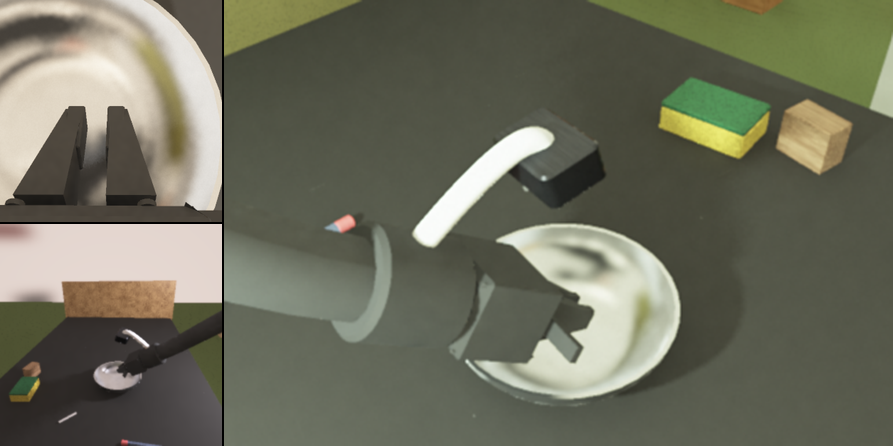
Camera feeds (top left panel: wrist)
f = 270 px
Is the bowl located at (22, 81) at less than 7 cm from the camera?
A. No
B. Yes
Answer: A
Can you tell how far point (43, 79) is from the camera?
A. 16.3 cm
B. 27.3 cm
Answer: A
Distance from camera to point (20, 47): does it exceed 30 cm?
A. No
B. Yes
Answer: A
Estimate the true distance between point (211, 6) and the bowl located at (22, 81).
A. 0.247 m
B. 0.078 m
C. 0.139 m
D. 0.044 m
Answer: C
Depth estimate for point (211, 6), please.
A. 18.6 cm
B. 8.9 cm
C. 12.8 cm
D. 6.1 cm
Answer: A
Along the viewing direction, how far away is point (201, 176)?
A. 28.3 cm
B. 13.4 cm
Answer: B
